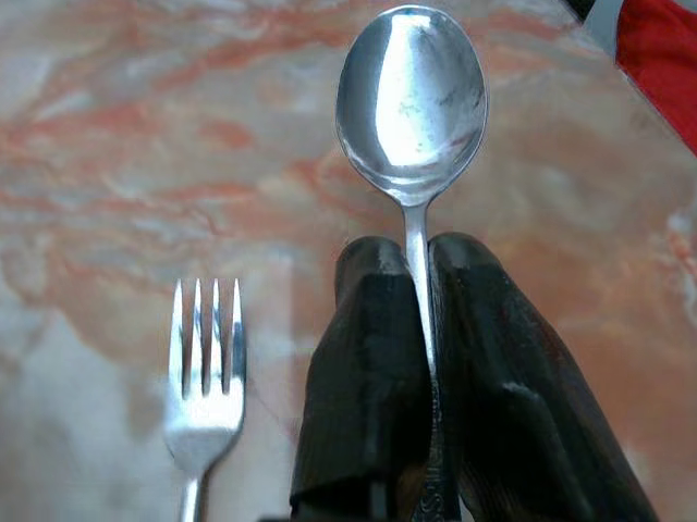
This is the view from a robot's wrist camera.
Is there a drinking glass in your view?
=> No, there is no drinking glass in view.
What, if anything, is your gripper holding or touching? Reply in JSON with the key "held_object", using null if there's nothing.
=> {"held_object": "spoon"}
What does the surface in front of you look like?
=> It is a marble-patterned surface in mottled orange, pink and grey tones.
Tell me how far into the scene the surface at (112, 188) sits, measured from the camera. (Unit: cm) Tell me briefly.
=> It's 18.8 centimeters away.
